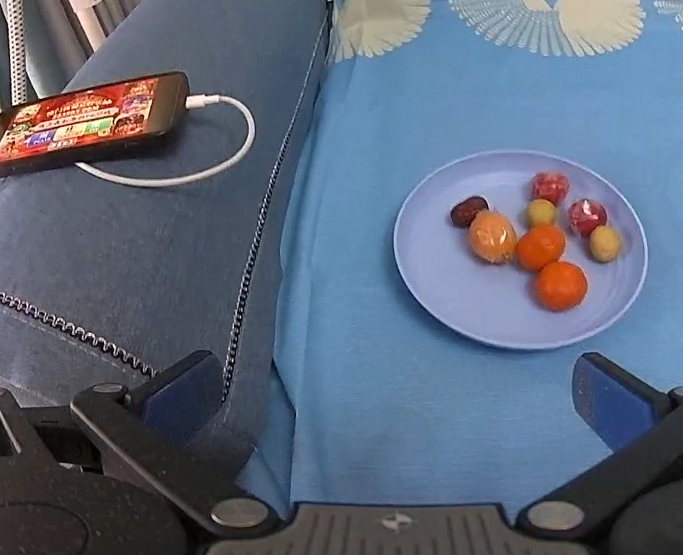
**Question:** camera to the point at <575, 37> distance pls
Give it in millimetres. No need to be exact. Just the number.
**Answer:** 581

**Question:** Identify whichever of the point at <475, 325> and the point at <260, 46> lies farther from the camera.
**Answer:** point at <260, 46>

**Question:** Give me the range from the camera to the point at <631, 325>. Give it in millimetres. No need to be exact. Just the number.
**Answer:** 353

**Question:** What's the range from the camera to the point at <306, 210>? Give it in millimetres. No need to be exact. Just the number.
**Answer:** 467

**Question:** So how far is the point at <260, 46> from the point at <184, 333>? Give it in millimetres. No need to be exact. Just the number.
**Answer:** 285

